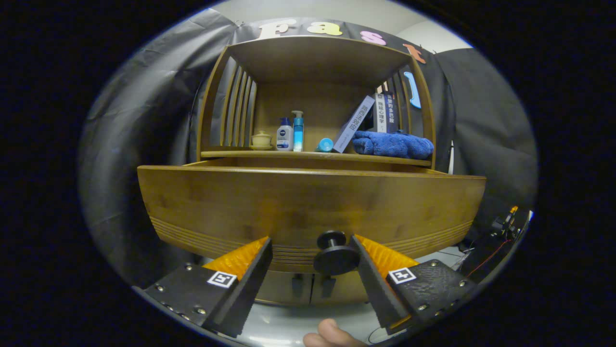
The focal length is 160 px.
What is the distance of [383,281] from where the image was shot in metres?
0.064

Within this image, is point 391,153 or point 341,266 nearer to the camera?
point 341,266

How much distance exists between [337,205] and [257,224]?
75mm

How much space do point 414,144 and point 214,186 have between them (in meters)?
0.352

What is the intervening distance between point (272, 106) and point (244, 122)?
161 mm

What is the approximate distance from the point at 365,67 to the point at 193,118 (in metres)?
0.772

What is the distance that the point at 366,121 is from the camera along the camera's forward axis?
524mm

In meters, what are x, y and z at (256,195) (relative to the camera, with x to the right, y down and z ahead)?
(-0.047, 0.015, 0.126)

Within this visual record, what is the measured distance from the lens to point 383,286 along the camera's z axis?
0.059m

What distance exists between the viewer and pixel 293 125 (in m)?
0.569

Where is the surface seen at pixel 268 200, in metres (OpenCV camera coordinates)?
(-0.036, 0.019, 0.127)

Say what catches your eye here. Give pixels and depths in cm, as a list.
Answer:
- counter (269, 154): 27.9 cm
- pulled-out drawer (308, 207): 12.9 cm

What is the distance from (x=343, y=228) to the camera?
13.6cm

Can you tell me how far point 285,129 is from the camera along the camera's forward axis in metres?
0.513

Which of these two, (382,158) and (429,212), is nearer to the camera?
(429,212)

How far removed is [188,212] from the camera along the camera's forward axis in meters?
0.129

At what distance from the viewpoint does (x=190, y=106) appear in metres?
0.505

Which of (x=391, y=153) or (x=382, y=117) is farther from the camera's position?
(x=382, y=117)
